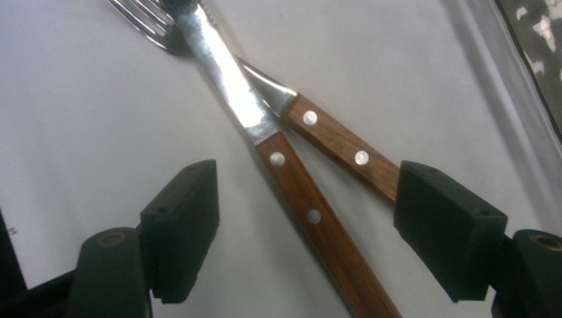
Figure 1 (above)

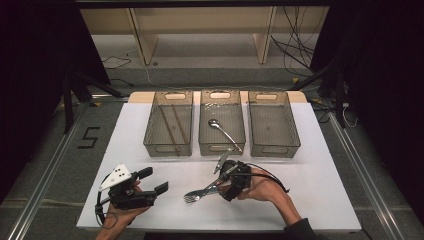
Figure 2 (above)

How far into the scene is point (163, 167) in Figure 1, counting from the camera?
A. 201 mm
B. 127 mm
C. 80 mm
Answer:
B
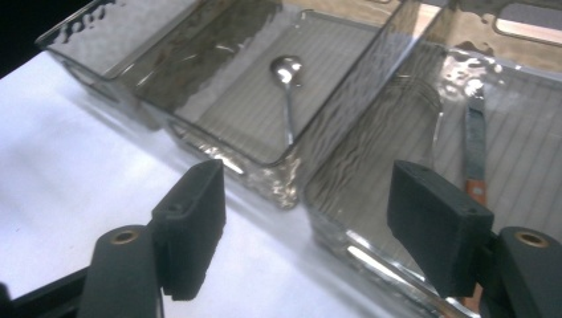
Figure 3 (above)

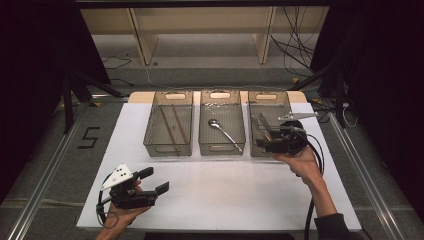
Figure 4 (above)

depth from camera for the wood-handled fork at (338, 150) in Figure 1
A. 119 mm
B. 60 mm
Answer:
A
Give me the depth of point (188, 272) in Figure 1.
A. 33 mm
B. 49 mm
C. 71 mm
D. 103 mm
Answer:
C
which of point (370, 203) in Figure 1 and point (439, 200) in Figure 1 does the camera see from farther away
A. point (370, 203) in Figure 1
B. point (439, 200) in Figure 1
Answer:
A
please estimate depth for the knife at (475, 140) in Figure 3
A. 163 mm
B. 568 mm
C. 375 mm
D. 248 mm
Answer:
D
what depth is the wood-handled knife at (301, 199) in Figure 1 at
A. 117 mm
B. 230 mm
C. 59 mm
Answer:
A
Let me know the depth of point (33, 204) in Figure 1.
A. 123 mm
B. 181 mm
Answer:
A
